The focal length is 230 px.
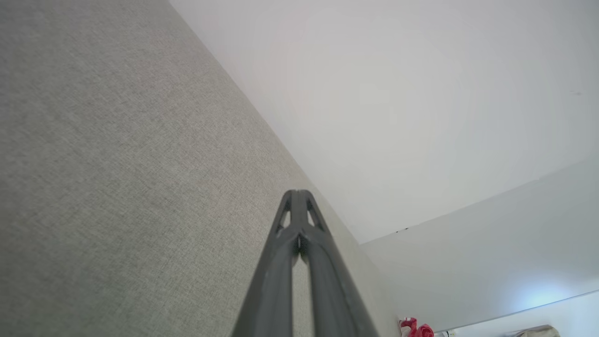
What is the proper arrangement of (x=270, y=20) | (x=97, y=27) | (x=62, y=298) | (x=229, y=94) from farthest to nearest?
(x=270, y=20) > (x=229, y=94) > (x=97, y=27) > (x=62, y=298)

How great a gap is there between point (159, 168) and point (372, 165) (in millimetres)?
627

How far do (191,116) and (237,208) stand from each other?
0.116 metres

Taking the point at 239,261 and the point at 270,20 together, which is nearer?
the point at 239,261

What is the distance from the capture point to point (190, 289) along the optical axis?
17.0 centimetres

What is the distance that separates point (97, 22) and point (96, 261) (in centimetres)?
22.5

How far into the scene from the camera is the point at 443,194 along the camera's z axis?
0.764m

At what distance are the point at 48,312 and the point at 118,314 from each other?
0.034m

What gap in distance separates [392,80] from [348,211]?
1.528ft

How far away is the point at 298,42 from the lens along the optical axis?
0.545m

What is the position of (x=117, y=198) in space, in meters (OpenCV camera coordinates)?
(-0.126, 0.026, 0.157)

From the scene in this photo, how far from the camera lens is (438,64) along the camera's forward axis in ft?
1.785

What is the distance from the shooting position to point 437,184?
0.741m

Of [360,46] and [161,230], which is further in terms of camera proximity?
[360,46]

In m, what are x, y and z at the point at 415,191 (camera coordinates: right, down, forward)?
(0.388, 0.103, 0.762)

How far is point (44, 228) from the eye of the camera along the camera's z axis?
120 millimetres

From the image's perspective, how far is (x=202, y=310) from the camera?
17.1 cm

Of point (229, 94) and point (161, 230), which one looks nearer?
point (161, 230)

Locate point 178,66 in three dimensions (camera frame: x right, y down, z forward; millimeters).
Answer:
(-153, -121, 292)

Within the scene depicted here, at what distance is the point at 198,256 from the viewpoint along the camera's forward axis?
186 mm

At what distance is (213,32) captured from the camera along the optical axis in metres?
0.538

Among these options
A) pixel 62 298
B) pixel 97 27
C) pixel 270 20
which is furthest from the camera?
pixel 270 20

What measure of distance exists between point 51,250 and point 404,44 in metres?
0.639
